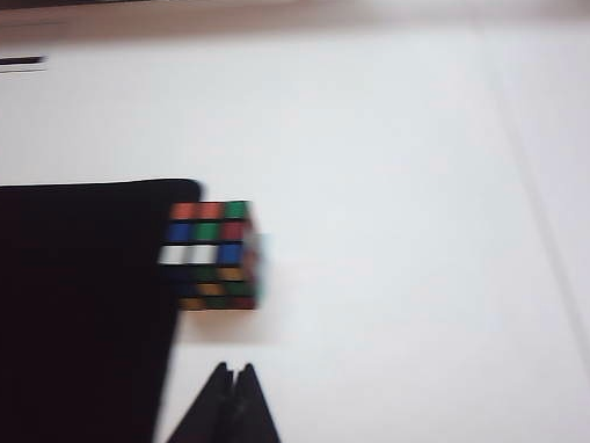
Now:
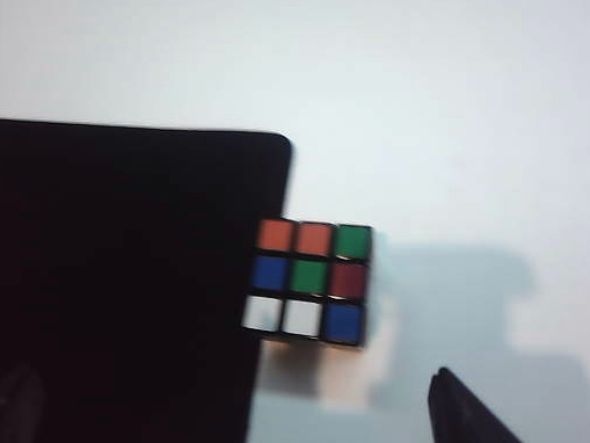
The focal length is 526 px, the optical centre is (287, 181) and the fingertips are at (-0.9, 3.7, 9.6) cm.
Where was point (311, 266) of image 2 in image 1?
[208, 226]
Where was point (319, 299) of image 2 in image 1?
[214, 243]
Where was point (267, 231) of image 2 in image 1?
[177, 209]
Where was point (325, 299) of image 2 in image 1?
[218, 242]
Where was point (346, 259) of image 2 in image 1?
[233, 218]
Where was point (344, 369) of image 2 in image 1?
[244, 322]
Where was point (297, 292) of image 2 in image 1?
[198, 240]
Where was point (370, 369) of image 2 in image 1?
[261, 319]
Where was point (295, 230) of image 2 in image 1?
[197, 207]
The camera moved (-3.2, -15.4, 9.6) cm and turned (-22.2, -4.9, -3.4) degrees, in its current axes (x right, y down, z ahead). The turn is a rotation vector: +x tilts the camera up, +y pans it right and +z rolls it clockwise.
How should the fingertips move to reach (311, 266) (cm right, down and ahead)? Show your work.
Same point in image 1: (208, 226)
Lens distortion: small
Without the rotation = (208, 226) rotated by (22.2, 4.9, 3.4) degrees = (255, 14)
Disparity in y = 14 − 266 = -252 px
Pixels from centre = 14 − 181 = -167 px
Depth = (focal length × move down − pixels from centre × move ahead) / disparity = (526 × (-15.4) − (-167) × 9.6) / (-252) = (-8100.4 − (-1603.2)) / (-252) = -6497.2 / (-252) = 25.8 cm
Right of the camera = (x − centre x) × depth / focal length = (311 − 287) × 25.8 / 526 = 1.2 cm
Down from the camera = (y − centre y) × depth / focal length = (266 − 181) × 25.8 / 526 = 4.2 cm
Offset = (right, down, depth) − fingertips = (1.2, 4.2, 25.8) − (-0.9, 3.7, 9.6) = (2.1, 0.5, 16.2) cm
Is that point where the fingertips would close? no
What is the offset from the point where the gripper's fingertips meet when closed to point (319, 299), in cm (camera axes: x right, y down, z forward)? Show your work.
Same point in image 1: (214, 243)
Lens distortion: small
Without the rotation = (214, 243) rotated by (22.2, 4.9, 3.4) degrees = (261, 32)
Disparity in y = 32 − 299 = -267 px
Pixels from centre = 32 − 181 = -149 px
Depth = (focal length × move down − pixels from centre × move ahead) / disparity = (526 × (-15.4) − (-149) × 9.6) / (-267) = (-8100.4 − (-1430.4)) / (-267) = -6670 / (-267) = 25.0 cm
Right of the camera = (x − centre x) × depth / focal length = (319 − 287) × 25.0 / 526 = 1.5 cm
Down from the camera = (y − centre y) × depth / focal length = (299 − 181) × 25.0 / 526 = 5.6 cm
Offset = (right, down, depth) − fingertips = (1.5, 5.6, 25.0) − (-0.9, 3.7, 9.6) = (2.4, 1.9, 15.4) cm
Is that point where the fingertips would close? no
